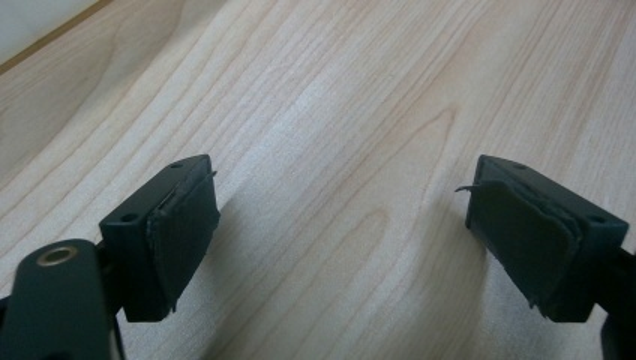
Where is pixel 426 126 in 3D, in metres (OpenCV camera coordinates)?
(0.039, -0.019, 0.116)

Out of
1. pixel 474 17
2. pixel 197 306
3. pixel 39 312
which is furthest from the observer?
pixel 474 17

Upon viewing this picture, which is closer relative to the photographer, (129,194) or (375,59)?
(129,194)

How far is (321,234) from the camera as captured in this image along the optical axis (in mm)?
100

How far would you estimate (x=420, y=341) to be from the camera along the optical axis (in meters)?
0.09

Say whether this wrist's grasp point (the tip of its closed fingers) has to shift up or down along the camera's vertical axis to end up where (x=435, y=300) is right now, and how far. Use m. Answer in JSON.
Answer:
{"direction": "down", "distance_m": 0.032}

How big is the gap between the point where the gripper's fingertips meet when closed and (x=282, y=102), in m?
0.04

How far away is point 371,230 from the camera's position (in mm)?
101

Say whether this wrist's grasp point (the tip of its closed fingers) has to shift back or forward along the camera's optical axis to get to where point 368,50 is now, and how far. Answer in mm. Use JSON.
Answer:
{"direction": "forward", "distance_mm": 20}

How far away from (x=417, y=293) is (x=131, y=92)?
0.403 ft

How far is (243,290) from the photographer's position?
94 millimetres

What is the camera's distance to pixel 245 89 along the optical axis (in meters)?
0.12

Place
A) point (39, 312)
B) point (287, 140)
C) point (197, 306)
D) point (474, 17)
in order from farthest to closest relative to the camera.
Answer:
point (474, 17)
point (287, 140)
point (197, 306)
point (39, 312)

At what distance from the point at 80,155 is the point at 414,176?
11.5cm

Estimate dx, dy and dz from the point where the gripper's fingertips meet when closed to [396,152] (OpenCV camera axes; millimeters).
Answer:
(17, -12, 1)

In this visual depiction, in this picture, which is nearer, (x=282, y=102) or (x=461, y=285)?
(x=461, y=285)

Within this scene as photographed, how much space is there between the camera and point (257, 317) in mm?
91

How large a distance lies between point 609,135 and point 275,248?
0.12 meters

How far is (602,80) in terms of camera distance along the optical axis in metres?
0.13

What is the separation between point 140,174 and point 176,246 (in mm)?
49

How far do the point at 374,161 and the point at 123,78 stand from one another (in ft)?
0.33

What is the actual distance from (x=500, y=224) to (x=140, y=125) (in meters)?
0.12

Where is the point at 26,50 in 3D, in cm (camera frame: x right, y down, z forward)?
(-11.6, -5.2, 12.9)

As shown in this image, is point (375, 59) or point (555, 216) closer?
point (555, 216)

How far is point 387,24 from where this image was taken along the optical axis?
0.14m

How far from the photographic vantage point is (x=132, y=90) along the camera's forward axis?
0.12 metres

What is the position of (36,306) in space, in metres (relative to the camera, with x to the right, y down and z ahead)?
(-0.044, 0.020, 0.051)
